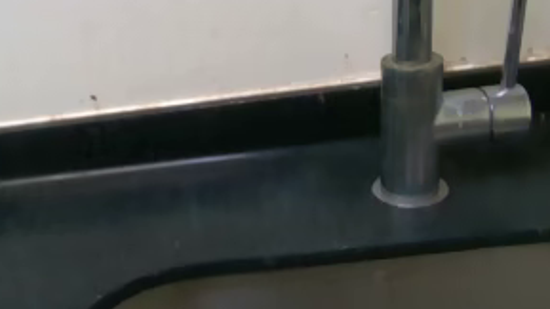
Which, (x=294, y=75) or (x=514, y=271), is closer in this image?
(x=514, y=271)

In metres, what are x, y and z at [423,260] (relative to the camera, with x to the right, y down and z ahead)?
(0.085, 0.062, 0.383)

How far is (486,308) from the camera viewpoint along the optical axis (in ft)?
1.261

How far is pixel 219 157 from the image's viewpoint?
0.502 m

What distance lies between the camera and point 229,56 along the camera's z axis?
48.7 centimetres

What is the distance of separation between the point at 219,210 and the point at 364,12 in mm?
186

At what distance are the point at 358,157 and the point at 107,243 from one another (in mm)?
198

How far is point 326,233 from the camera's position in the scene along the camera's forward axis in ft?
1.317

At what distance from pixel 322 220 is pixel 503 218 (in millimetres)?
108

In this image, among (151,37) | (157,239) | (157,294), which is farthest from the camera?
(151,37)

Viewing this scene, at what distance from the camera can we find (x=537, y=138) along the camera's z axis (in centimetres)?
49.5

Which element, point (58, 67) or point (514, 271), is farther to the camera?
point (58, 67)

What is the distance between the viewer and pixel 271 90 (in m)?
0.495

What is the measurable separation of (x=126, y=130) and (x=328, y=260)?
0.203 metres

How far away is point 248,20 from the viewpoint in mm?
476

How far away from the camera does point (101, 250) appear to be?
0.405m

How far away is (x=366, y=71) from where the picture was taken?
1.656 ft

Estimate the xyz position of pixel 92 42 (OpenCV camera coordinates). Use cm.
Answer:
(-14.2, -8.7, 47.0)

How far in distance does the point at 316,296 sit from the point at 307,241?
3.7 centimetres

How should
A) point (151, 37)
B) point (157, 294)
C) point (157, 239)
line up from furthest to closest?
1. point (151, 37)
2. point (157, 239)
3. point (157, 294)

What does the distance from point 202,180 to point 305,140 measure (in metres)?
0.090

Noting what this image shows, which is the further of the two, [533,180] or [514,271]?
[533,180]

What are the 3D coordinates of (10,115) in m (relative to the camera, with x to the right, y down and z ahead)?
(-0.217, -0.032, 0.487)
